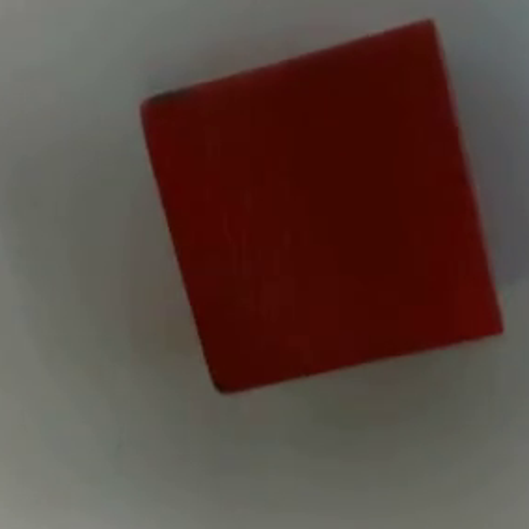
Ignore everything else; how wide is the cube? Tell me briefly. 4.8 centimetres
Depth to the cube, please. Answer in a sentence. I'd estimate 18.0 centimetres.
